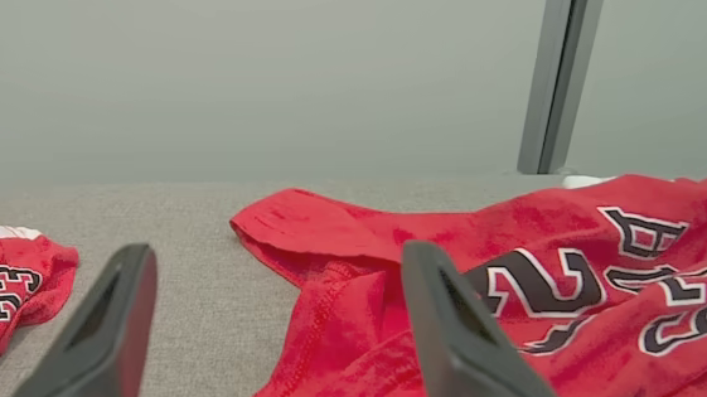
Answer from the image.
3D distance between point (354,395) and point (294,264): 13 cm
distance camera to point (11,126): 68 cm
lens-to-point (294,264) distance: 34 cm
